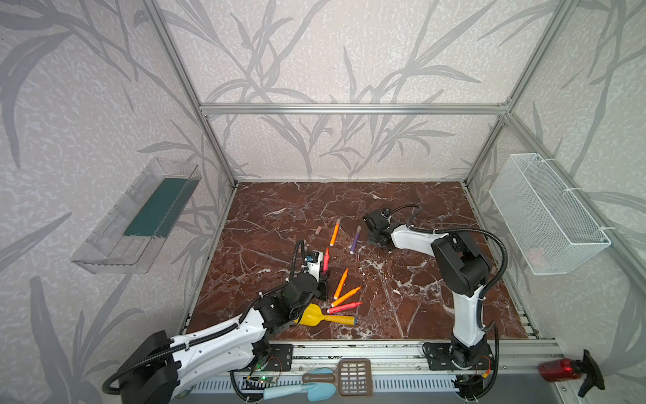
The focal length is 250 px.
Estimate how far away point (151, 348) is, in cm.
43.7
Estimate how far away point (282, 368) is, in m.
0.732
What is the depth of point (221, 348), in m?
0.499
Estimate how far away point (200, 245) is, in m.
1.010
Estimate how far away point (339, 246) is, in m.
1.005
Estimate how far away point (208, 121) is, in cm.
100.2
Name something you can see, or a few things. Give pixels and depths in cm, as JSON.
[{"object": "small circuit board", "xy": [265, 378], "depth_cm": 71.8}, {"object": "white wire basket", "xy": [546, 239], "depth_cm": 78.5}, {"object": "aluminium front rail", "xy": [537, 368], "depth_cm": 73.9}]
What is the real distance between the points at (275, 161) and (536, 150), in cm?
103.2
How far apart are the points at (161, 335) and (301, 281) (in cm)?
28.6
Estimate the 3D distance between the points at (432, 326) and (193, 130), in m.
1.123
